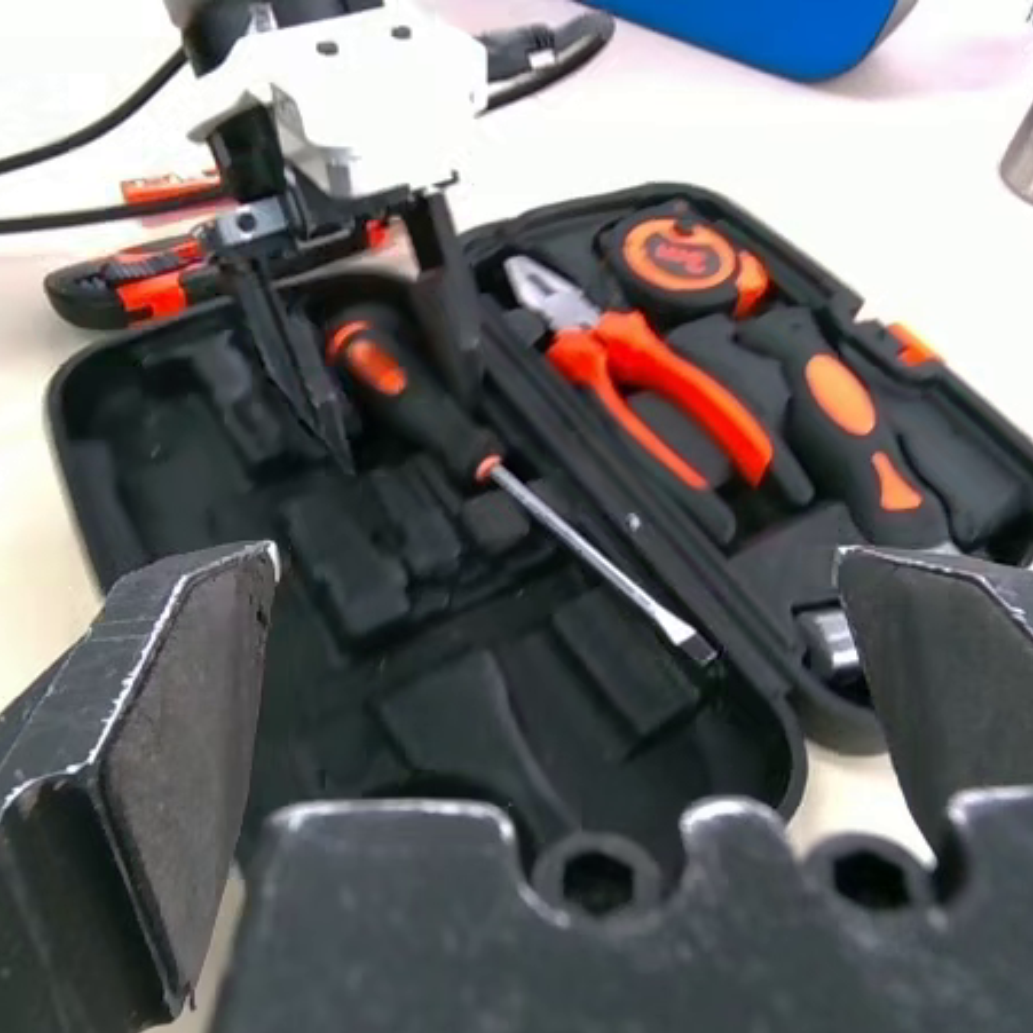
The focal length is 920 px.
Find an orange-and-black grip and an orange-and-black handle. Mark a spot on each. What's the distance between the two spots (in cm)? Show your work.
Orange-and-black grip: pixel (679, 269), depth ~ 35.6 cm
Orange-and-black handle: pixel (837, 429), depth ~ 30.8 cm
Offset across the image ~ 8.2 cm
Depth offset = 35.6 - 30.8 = 4.8 cm
Distance = sqrt(offset across the image**2 + depth offset**2) = sqrt(8.2**2 + 4.8**2) = 9.5 cm
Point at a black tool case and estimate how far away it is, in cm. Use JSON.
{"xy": [454, 663], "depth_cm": 25.0}
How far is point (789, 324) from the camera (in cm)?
34.1
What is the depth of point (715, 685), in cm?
25.4
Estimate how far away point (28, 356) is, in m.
0.340
